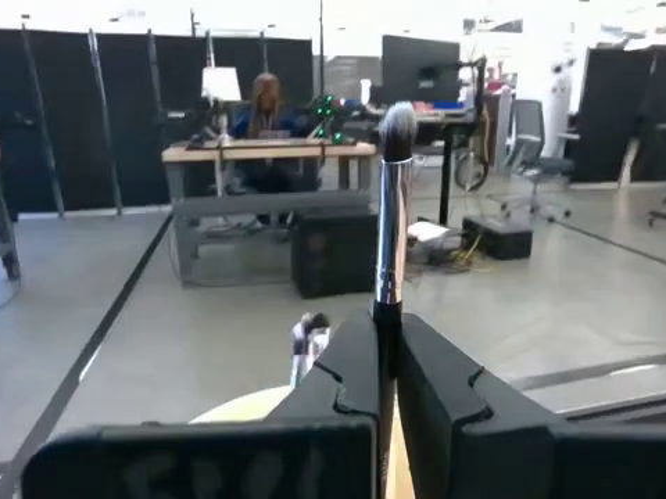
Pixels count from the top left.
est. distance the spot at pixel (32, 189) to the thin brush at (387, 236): 507.6 centimetres
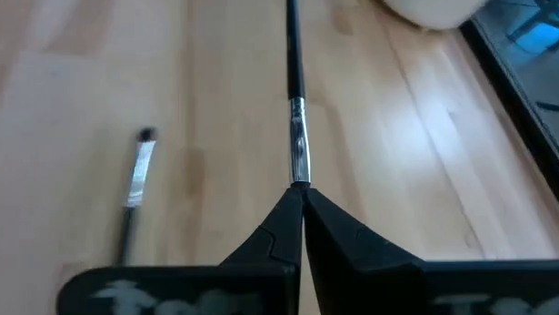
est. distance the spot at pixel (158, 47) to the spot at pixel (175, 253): 14.7 centimetres
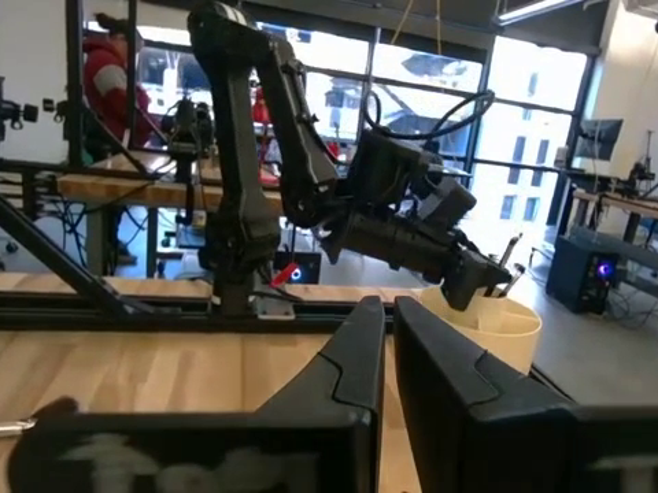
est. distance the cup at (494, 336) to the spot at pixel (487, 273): 6.8 centimetres
